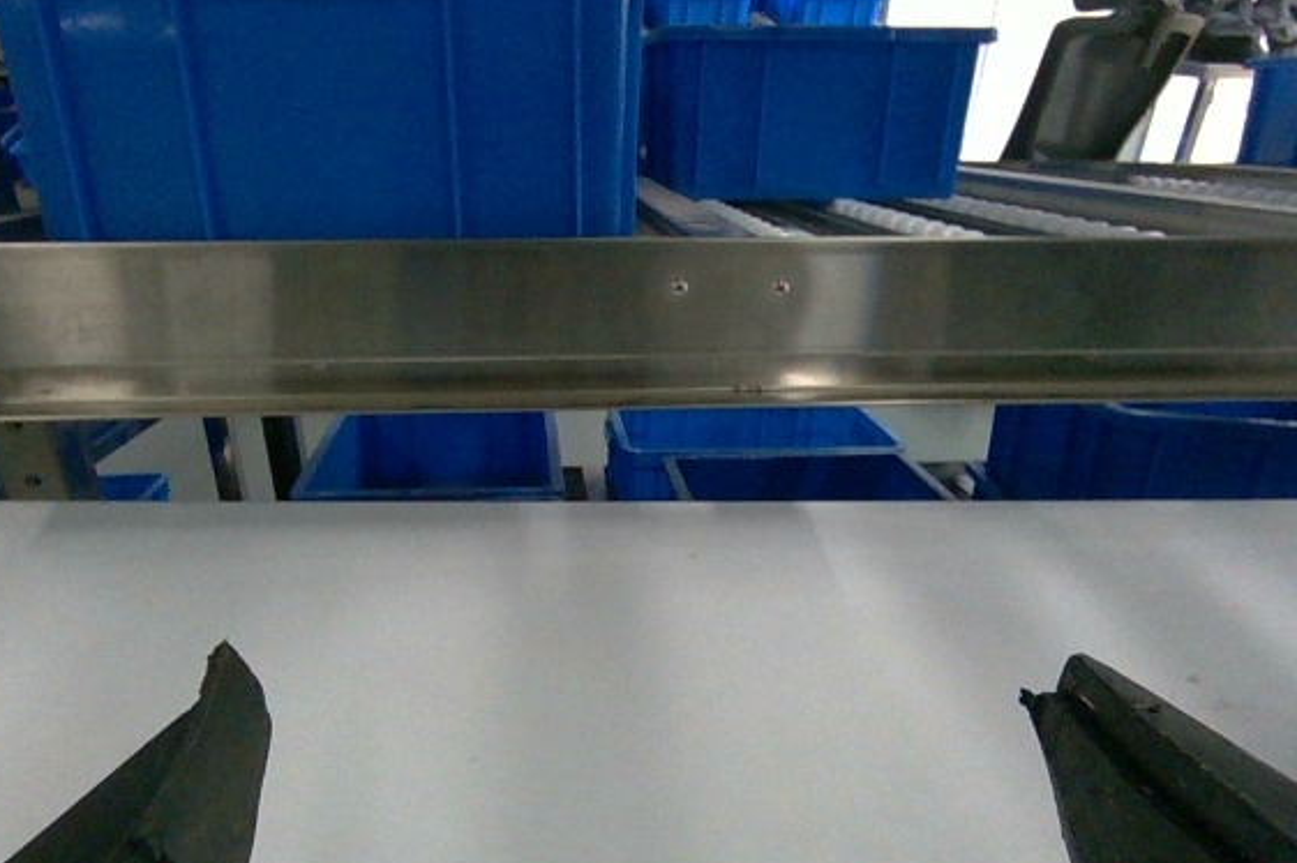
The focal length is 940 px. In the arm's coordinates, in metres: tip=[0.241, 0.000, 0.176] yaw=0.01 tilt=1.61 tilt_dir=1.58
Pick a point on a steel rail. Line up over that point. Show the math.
Steel rail: at (582, 324)
Where the gripper would land: below the image
Error right in the image ≈ -0.007 m
Error up in the image ≈ 0.433 m
Image right, in the arm's axes = (cos(yaw), sin(yaw)) = (cos(0.01), sin(0.01)) = (1.000, 0.010)
Image up, in the arm's axes = (-sin(yaw), cos(yaw)) = (-0.010, 1.000)
Move = error right × image right + error up × image up = -0.007 × (1.000, 0.010) + 0.433 × (-0.010, 1.000) = (-0.011, 0.433) m
New position = tip + move = (0.241, 0.000) + (-0.011, 0.433) = (0.230, 0.433) m
Length of the move = √((-0.011)² + 0.433²) = 0.433 m
Lined up before moving (within 0.02 m)? 0.433 ≥ 0.02, so no
